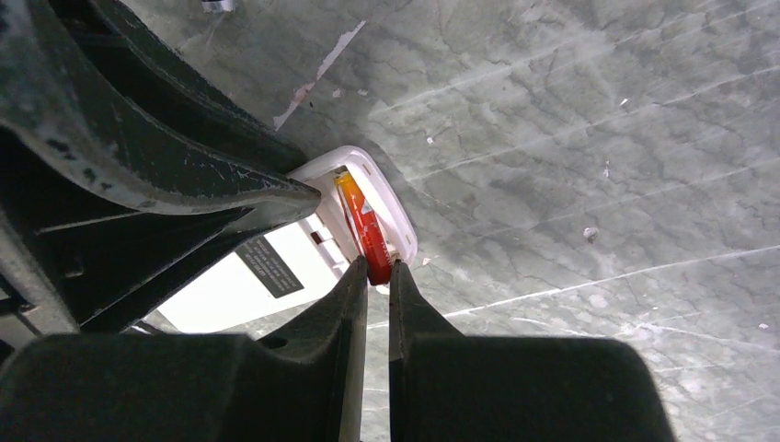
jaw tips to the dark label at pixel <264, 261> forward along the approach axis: 1.1 centimetres.
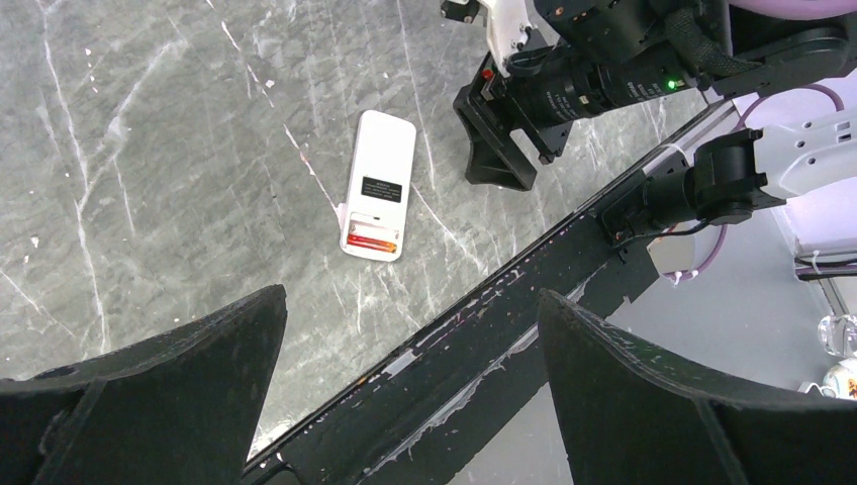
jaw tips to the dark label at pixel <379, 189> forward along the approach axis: 20.0 centimetres.
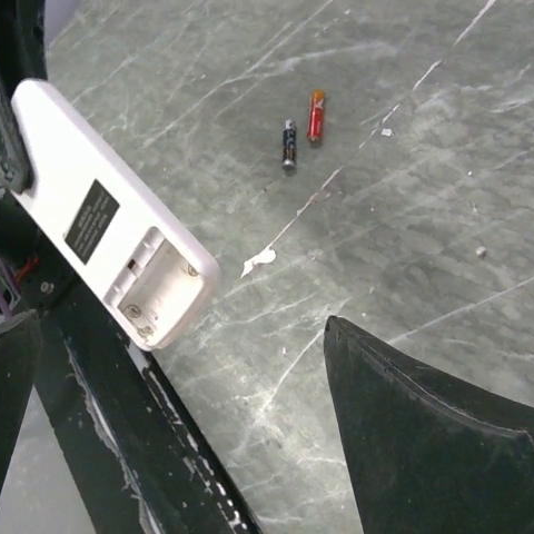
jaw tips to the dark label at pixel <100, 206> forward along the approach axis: 6.9 centimetres.
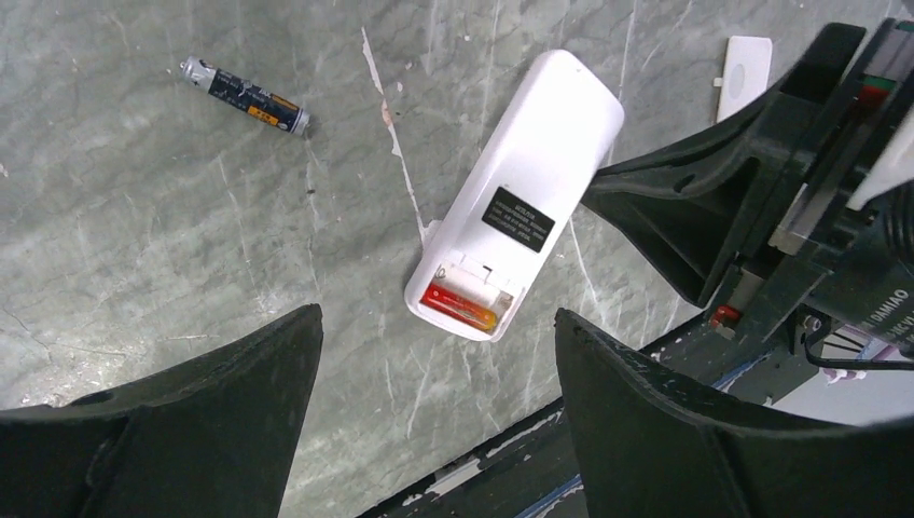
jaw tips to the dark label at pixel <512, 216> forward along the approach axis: 6.8 centimetres.
